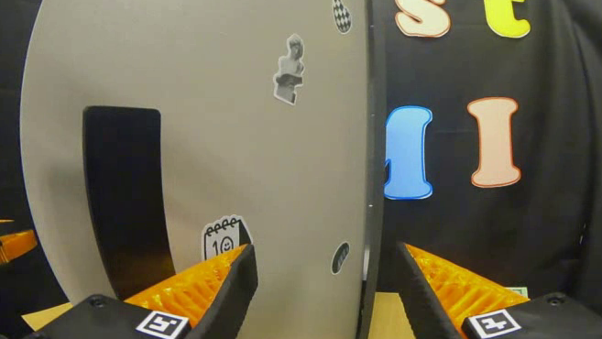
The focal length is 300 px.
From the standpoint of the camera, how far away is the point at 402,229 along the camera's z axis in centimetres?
84.3

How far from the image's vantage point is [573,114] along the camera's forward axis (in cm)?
60.0

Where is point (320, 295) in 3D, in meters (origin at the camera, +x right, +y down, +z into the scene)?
(0.019, 0.168, 0.314)

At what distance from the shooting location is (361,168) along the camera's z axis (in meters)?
0.37

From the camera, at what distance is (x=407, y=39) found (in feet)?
2.61

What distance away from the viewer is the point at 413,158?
804mm

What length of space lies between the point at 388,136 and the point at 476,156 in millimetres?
275

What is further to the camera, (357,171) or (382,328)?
(382,328)

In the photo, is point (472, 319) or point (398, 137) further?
point (398, 137)

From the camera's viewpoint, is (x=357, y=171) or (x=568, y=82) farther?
(x=568, y=82)

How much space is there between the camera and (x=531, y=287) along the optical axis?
706 mm

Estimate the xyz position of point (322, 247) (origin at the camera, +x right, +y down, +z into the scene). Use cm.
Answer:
(2.1, 9.6, 30.5)

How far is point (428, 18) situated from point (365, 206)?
2.546 feet

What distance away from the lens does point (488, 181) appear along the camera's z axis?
2.444 ft

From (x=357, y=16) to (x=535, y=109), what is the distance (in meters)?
0.72

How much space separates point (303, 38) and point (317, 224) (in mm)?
203

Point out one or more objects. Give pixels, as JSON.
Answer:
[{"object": "swung-out cabinet door", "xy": [213, 111]}]

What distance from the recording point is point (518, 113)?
69.0 cm
